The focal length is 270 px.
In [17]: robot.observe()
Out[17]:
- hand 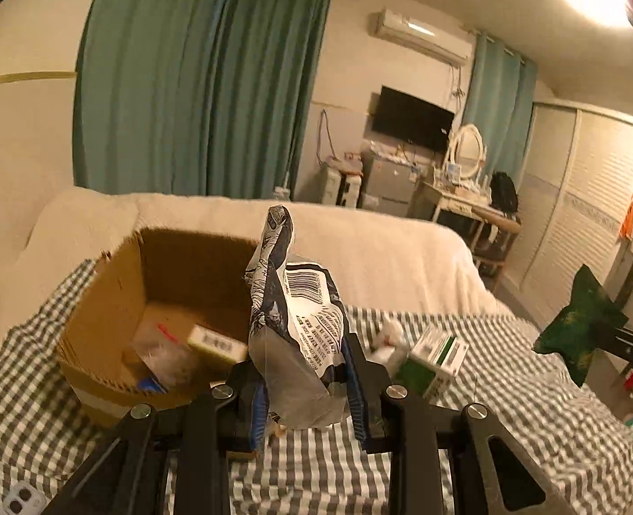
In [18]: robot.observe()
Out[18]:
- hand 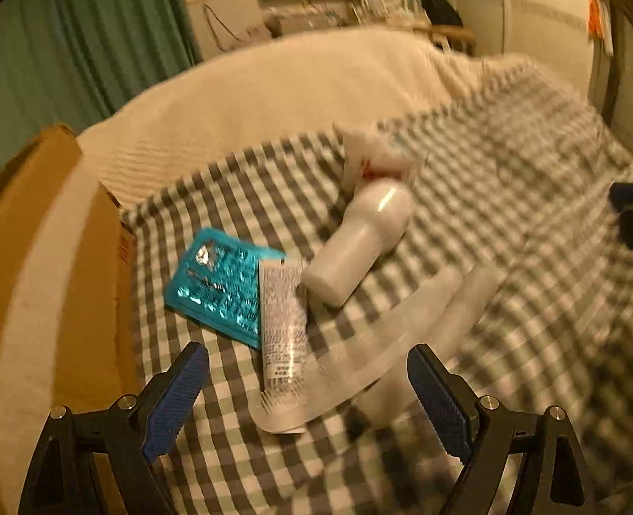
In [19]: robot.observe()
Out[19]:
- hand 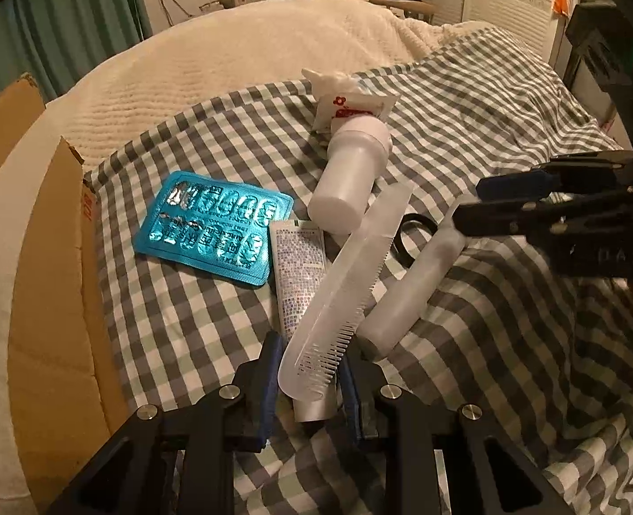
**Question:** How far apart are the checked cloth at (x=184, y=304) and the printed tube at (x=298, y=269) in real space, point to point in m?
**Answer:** 0.07

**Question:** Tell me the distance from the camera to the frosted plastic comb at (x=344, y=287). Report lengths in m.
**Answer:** 0.11

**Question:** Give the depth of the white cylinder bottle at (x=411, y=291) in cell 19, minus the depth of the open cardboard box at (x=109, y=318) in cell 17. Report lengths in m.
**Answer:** -0.16

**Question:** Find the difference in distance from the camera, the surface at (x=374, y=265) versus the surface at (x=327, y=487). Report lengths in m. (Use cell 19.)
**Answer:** 0.05

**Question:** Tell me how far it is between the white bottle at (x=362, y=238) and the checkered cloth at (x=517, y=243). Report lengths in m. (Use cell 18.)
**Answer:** 0.12

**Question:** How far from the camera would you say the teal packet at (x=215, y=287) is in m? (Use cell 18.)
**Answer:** 0.16

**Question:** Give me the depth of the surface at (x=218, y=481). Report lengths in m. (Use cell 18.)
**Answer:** 0.10

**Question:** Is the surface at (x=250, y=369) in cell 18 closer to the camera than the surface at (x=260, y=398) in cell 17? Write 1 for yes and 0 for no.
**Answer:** 0

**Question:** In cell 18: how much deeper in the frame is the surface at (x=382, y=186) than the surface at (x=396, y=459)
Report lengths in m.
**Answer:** 0.08

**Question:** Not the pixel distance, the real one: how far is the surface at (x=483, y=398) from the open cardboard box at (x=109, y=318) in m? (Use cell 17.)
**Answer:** 0.58

